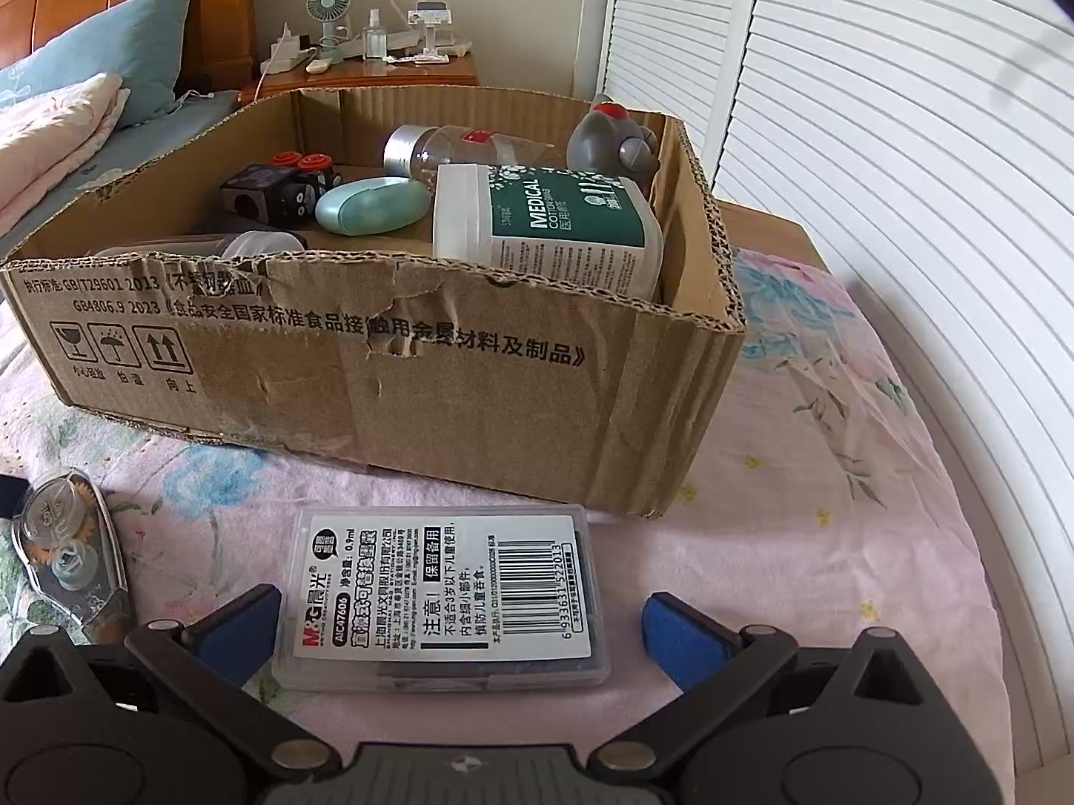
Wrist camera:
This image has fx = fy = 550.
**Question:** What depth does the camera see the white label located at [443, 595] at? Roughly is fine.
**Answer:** Approximately 15 cm.

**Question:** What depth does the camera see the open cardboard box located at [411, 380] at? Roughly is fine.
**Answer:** Approximately 14 cm.

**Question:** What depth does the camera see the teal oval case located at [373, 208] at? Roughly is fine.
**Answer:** Approximately 24 cm.

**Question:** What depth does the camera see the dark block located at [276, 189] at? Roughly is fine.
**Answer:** Approximately 25 cm.

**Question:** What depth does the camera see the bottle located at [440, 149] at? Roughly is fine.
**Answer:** Approximately 25 cm.

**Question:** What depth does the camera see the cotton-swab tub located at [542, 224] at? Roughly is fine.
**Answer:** Approximately 18 cm.

